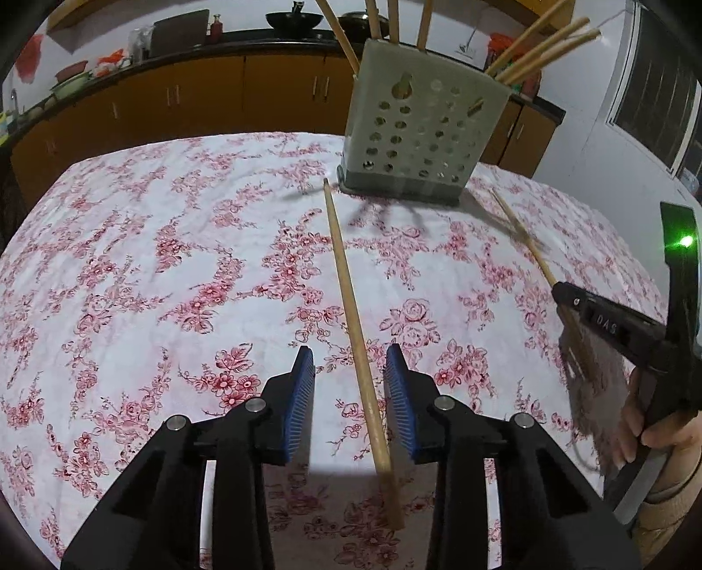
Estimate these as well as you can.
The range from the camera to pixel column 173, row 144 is 27 cm.
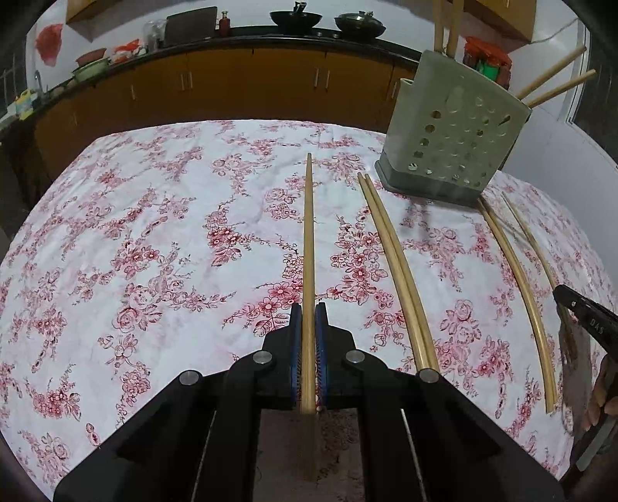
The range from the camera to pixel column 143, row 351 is 10 cm.
